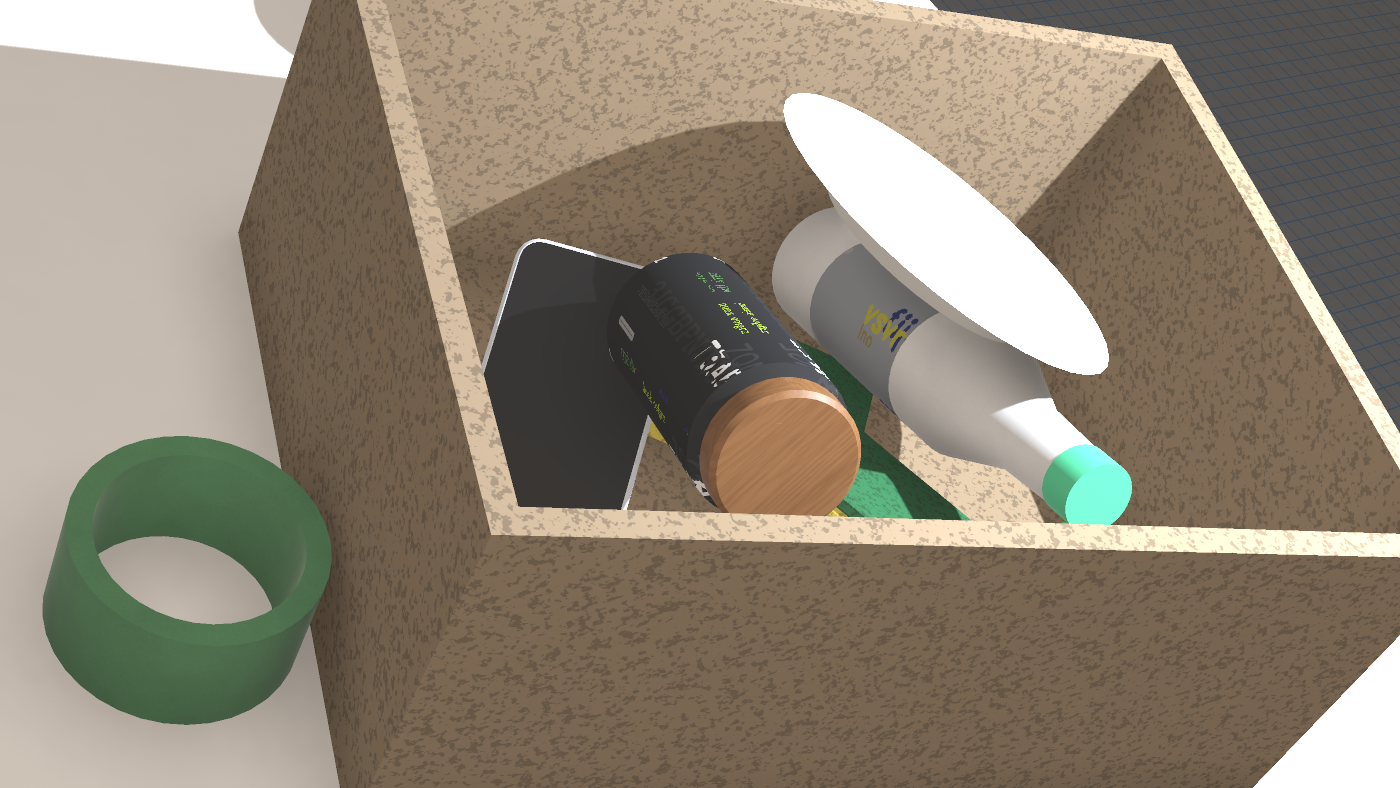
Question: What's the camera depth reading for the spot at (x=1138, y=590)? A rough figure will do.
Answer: 806 mm.

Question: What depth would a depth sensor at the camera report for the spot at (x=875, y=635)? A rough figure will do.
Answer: 782 mm.

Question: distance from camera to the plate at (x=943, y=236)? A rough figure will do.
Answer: 958 mm.

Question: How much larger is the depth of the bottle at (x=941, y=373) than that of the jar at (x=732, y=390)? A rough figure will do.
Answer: 137 mm.

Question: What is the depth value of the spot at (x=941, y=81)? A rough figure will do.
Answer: 999 mm.

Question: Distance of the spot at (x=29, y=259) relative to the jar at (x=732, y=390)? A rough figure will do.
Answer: 323 mm.

